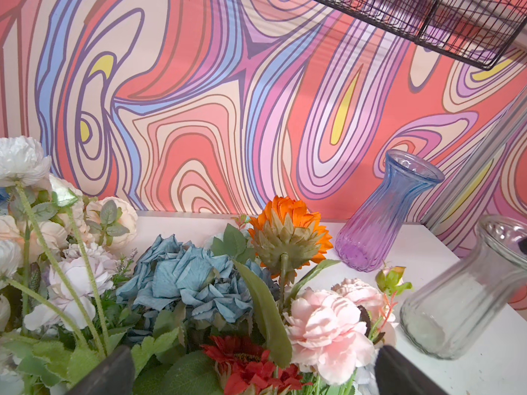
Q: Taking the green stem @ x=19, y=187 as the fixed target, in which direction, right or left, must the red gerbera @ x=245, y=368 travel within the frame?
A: left
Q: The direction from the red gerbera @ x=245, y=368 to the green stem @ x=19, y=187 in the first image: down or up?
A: up
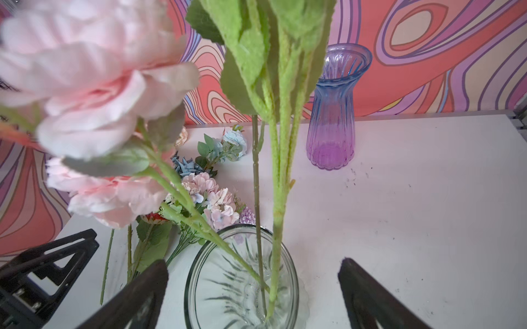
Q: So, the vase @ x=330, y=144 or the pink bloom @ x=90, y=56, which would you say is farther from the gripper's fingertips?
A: the vase
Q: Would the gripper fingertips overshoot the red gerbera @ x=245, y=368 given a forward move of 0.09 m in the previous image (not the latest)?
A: yes
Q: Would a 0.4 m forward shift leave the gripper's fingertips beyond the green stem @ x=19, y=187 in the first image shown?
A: yes
